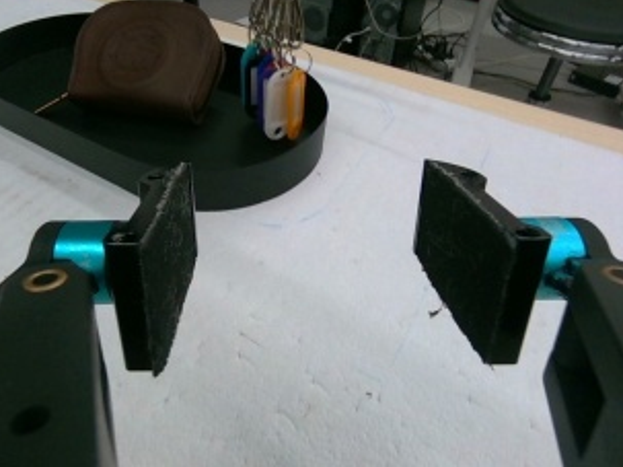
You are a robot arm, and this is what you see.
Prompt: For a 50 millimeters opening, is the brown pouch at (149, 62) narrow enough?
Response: no

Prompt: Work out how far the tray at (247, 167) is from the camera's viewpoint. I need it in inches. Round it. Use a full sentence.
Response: In camera coordinates, the tray at (247, 167) has a depth of 10 inches.

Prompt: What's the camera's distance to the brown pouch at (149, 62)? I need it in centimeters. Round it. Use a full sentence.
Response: The brown pouch at (149, 62) has a depth from the camera of 32 centimeters.

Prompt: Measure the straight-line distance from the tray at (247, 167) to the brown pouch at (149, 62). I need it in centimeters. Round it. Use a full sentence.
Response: The brown pouch at (149, 62) lies at a distance from the tray at (247, 167) of about 13 centimeters.

